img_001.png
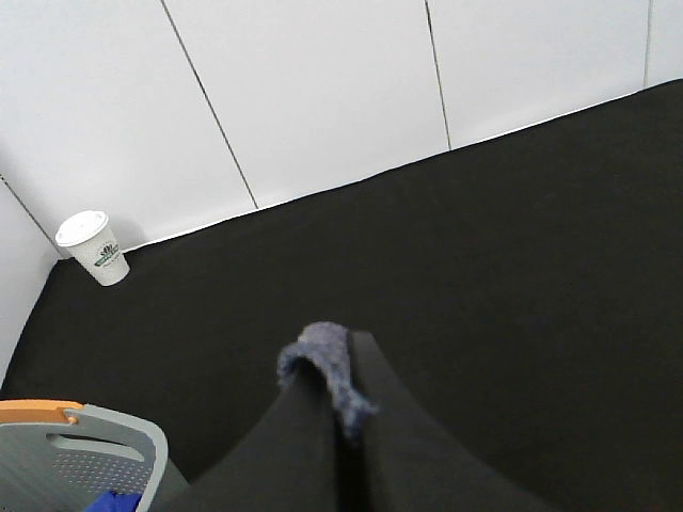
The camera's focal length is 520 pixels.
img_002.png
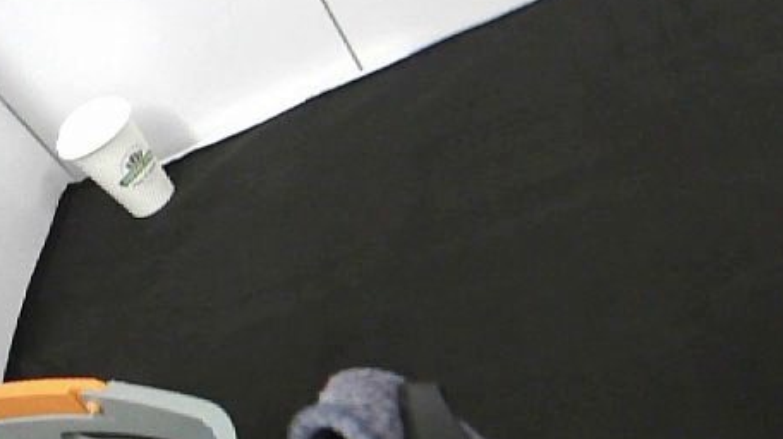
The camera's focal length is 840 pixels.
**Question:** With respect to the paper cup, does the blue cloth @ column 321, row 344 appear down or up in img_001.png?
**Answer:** Down.

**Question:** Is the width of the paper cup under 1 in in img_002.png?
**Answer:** Nope.

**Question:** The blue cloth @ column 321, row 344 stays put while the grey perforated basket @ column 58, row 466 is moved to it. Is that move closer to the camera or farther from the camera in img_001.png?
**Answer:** Closer.

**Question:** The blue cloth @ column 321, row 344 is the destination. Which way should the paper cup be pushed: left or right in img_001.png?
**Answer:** Right.

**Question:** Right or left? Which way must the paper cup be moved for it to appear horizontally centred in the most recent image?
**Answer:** Right.

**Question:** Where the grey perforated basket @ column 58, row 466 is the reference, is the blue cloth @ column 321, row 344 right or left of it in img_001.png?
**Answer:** Right.

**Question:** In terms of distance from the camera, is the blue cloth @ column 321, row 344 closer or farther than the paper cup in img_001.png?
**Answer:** Closer.

